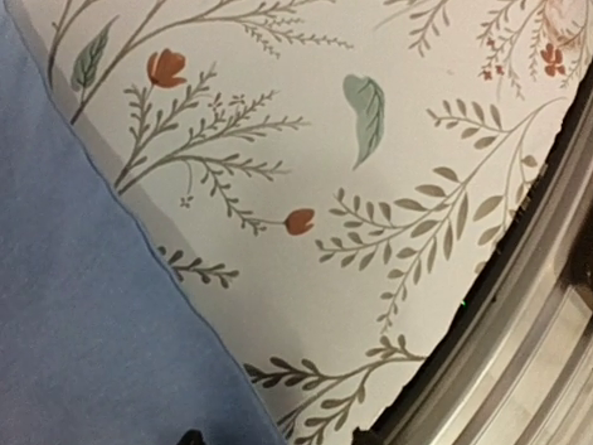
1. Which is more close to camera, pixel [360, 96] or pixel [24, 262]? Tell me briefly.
Pixel [24, 262] is closer.
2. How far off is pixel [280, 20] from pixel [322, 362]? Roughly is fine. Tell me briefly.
The distance is about 10 cm.
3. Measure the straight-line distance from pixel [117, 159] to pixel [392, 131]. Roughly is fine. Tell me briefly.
approx 8 cm
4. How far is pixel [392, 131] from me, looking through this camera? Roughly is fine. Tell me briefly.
It's about 13 cm away.
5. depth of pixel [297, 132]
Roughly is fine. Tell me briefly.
Its depth is about 12 cm.
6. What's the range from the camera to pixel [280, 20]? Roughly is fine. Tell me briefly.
The camera is 12 cm from pixel [280, 20].
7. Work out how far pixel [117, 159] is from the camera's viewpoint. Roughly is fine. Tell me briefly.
Looks like 11 cm.
